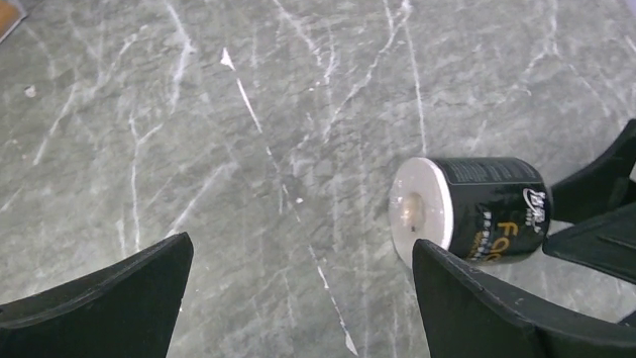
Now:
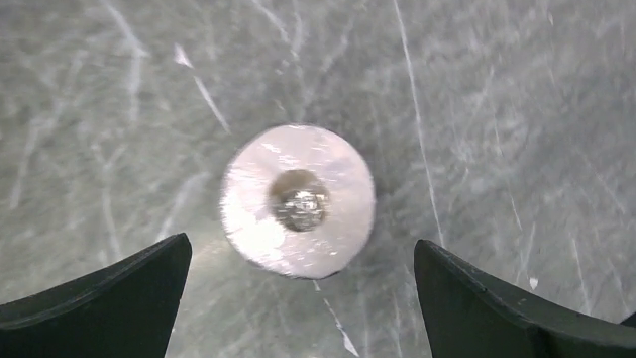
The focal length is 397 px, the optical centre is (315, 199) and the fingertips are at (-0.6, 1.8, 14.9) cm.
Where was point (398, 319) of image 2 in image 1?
[396, 324]
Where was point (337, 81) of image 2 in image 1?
[360, 107]
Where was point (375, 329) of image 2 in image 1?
[374, 331]
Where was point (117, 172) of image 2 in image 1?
[149, 148]
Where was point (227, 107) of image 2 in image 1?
[262, 110]
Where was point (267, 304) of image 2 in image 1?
[277, 295]
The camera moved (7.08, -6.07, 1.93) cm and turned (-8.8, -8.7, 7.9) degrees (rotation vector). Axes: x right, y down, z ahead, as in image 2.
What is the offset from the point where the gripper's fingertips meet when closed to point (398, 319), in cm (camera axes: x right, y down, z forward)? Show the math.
Match in image 1: (396, 324)
Lens distortion: small
Corrected for the turn = (396, 324) rotated by (8.8, 8.7, -7.9) degrees = (470, 247)
Disparity in x = 470 − 398 = 72 px
Pixels from centre = 470 − 315 = 155 px
Depth = (focal length × move right − pixels from centre × move ahead) ÷ disparity = (397 × 7.08 − 155 × 1.93) ÷ 72 = (2810.76 − 299.15) ÷ 72 = 2511.61 ÷ 72 = 34.9 cm
Right of the camera = (x − centre x) × depth ÷ focal length = (398 − 315) × 34.9 ÷ 397 = 7.3 cm
Down from the camera = (y − centre y) × depth ÷ focal length = (319 − 199) × 34.9 ÷ 397 = 10.5 cm
Offset = (right, down, depth) − fingertips = (7.3, 10.5, 34.9) − (-0.6, 1.8, 14.9) = (7.9, 8.7, 20.0) cm
Between the fingers? no
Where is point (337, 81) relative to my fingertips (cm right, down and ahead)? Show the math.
Match in image 1: (360, 107)
Lens distortion: small
Corrected for the turn = (360, 107) rotated by (8.8, 8.7, -7.9) degrees = (408, 26)
Disparity in x = 408 − 337 = 71 px
Pixels from centre = 408 − 315 = 93 px
Depth = (focal length × move right − pixels from centre × move ahead) ÷ disparity = (397 × 7.08 − 93 × 1.93) ÷ 71 = (2810.76 − 179.49) ÷ 71 = 2631.27 ÷ 71 = 37.1 cm
Right of the camera = (x − centre x) × depth ÷ focal length = (337 − 315) × 37.1 ÷ 397 = 2.1 cm
Down from the camera = (y − centre y) × depth ÷ focal length = (81 − 199) × 37.1 ÷ 397 = -11.0 cm
Offset = (right, down, depth) − fingertips = (2.1, -11.0, 37.1) − (-0.6, 1.8, 14.9) = (2.7, -12.8, 22.2) cm
Between the fingers? no
